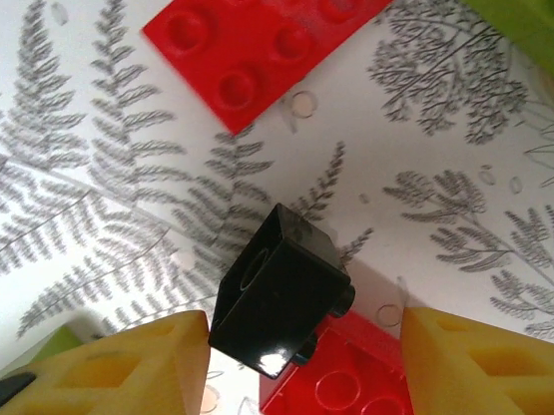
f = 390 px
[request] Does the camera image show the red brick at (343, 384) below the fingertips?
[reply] yes
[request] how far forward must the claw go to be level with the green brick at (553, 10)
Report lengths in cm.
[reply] 3.3 cm
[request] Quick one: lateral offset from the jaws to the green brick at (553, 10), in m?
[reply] 0.061 m to the right
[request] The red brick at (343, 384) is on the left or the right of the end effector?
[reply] right
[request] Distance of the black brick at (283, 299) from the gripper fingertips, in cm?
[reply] 1.4 cm
